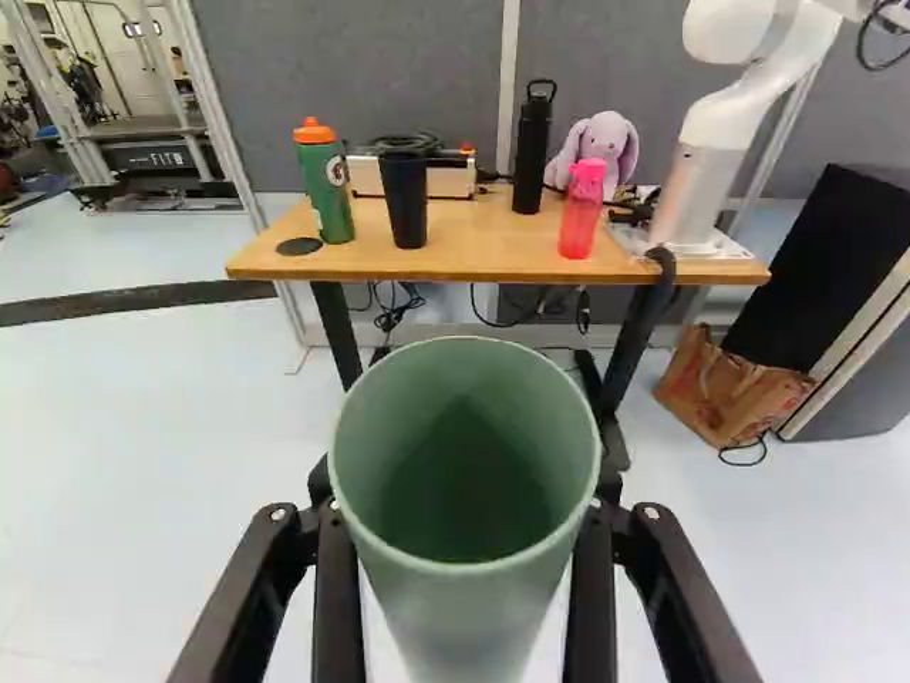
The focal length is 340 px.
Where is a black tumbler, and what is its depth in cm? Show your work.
Pixel: (407, 198)
Edge pixels: (386, 201), (427, 199)
Apparent size = √((427 - 386)² + (201 - 199)²) = 41 px
Physical size ≈ 8.0 cm
Distance from the camera = focal length · physical size / apparent size = 340 · 8.0 / 41 = 66.3 cm
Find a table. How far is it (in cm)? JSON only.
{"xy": [469, 258], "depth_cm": 68.6}
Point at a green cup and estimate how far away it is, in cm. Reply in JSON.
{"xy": [472, 605], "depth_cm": 8.0}
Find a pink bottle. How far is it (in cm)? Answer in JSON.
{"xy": [580, 212], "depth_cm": 63.2}
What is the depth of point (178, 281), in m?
1.939
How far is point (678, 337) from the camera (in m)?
1.521
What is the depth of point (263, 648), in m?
0.096
